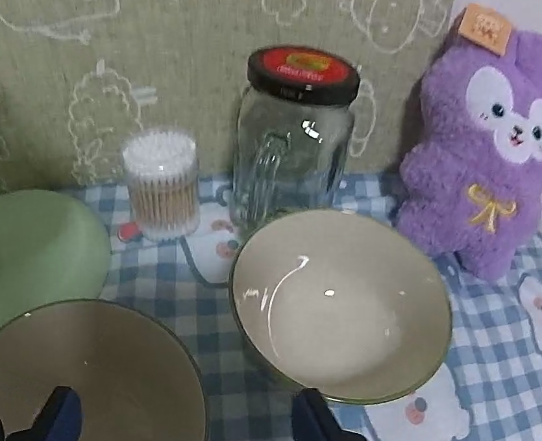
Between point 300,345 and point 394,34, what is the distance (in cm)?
25.4

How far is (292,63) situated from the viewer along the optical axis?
24.1 centimetres

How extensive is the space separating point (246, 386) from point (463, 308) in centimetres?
18.8

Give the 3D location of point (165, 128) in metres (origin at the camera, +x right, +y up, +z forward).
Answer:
(-0.079, 0.073, 0.298)

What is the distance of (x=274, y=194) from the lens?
26.3 centimetres

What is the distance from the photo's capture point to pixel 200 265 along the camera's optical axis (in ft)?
0.956

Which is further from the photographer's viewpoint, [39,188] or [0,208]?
[39,188]

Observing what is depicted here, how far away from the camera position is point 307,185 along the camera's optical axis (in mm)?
262

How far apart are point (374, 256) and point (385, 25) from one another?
0.189m

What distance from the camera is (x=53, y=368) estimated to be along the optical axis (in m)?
0.172

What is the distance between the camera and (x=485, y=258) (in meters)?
0.305

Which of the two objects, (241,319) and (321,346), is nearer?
(241,319)

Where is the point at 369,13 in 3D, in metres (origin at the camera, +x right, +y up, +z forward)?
(0.084, 0.165, 0.283)

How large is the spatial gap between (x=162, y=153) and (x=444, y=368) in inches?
9.89

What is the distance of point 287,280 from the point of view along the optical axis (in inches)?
9.40

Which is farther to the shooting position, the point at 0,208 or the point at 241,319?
the point at 0,208

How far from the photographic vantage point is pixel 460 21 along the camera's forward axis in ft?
0.909
